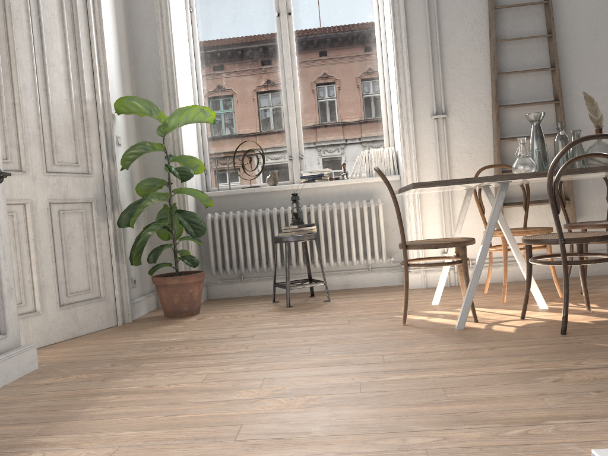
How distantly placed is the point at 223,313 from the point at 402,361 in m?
1.88

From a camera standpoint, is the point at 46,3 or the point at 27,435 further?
the point at 46,3

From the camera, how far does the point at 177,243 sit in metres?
3.94

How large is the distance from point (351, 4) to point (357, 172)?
5.06 feet

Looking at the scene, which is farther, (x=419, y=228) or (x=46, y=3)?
(x=419, y=228)

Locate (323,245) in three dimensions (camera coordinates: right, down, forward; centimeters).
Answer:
(16, 11, 441)

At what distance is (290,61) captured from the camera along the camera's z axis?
4746mm

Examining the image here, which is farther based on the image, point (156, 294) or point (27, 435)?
point (156, 294)

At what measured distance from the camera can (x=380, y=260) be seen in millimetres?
4421

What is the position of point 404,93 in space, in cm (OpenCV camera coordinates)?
(80, -111, 422)

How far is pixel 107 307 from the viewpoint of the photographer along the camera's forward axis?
3.66m

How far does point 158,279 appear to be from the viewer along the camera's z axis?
378cm

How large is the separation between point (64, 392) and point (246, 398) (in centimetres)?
85

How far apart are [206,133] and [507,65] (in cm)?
264

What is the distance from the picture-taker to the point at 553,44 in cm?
402

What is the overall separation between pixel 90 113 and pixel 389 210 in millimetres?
2469

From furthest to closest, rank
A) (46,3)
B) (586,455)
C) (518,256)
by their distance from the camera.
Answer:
(46,3)
(518,256)
(586,455)

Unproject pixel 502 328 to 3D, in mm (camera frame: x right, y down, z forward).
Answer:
(1017, 493, 2703)

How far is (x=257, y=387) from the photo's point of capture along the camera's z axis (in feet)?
6.86

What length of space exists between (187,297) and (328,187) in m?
1.56

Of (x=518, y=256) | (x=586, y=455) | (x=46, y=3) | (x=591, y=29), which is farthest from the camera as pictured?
(x=591, y=29)

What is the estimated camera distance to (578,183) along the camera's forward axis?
4.14m

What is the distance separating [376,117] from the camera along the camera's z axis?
475cm
